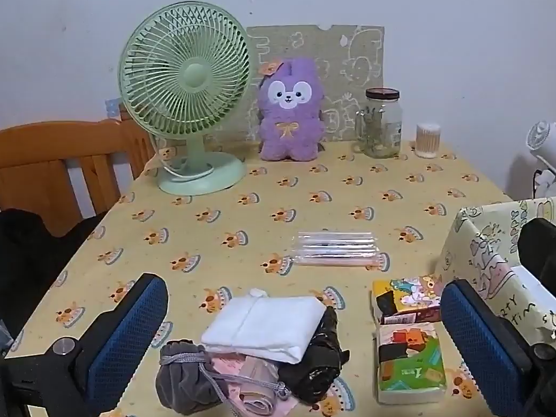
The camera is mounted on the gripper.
If the two were slid sideways, each keeping its distance from the camera, until they overlapped in the picture, which of the purple plush toy or the green desk fan would be on top?
The green desk fan.
After a quarter turn clockwise, is the green desk fan below or above the purple plush toy?
Above.
Passing an item from the spot of the purple plush toy to the spot of the green desk fan, which image direction does it move: left or right?
Left.
If a point cloud filter discards everything beyond a cutoff distance, which of the green desk fan or the purple plush toy could survive while the other is cut?
The green desk fan.
